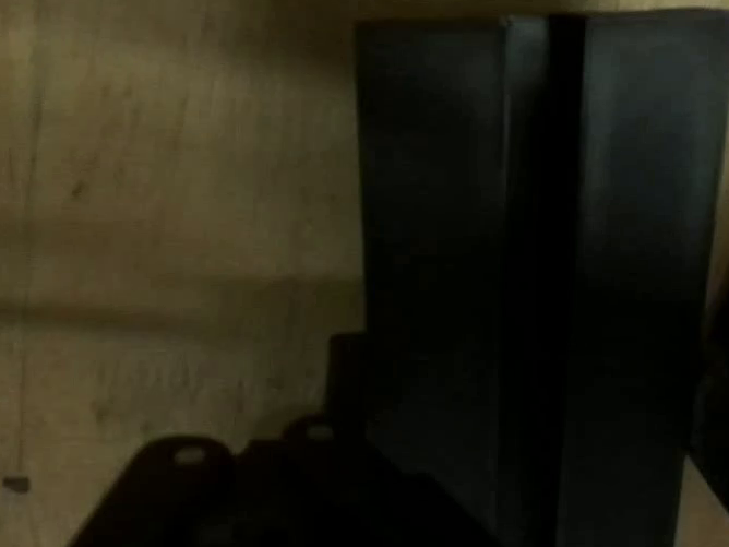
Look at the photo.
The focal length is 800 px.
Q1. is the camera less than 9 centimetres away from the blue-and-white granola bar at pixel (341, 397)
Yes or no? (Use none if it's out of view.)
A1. none

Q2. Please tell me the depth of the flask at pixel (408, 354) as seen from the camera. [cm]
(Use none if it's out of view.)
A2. none

